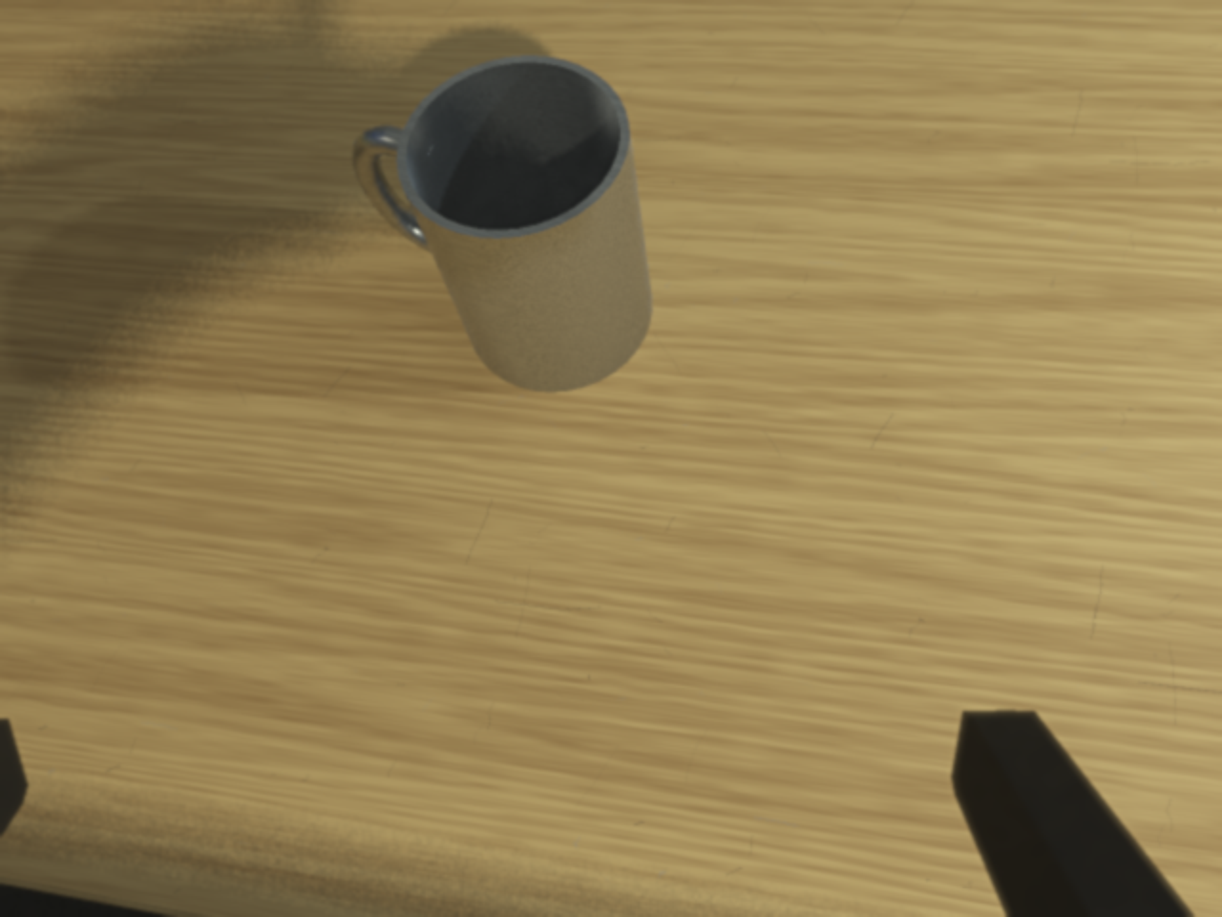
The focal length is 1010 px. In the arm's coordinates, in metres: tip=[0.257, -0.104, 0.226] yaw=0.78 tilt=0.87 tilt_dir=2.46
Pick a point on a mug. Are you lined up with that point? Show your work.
Mug: at (516, 174)
Spot straight below the gripper: (660, 881)
Error right in the picture ≈ -0.044 m
Error up in the picture ≈ 0.245 m
Picture right, in the arm's axes = (cos(yaw), sin(yaw)) = (cos(0.78), sin(0.78)) = (0.711, 0.703)
Picture up, in the arm's axes = (-sin(yaw), cos(yaw)) = (-0.703, 0.711)
Move = error right · picture right + error up · picture up = -0.044 · (0.711, 0.703) + 0.245 · (-0.703, 0.711) = (-0.204, 0.143) m
New position = tip + move = (0.257, -0.104) + (-0.204, 0.143) = (0.053, 0.039) m
Distance to move = √((-0.204)² + 0.143²) = 0.249 m
Lined up (within 0.02 m)? 0.249 ≥ 0.02, so no
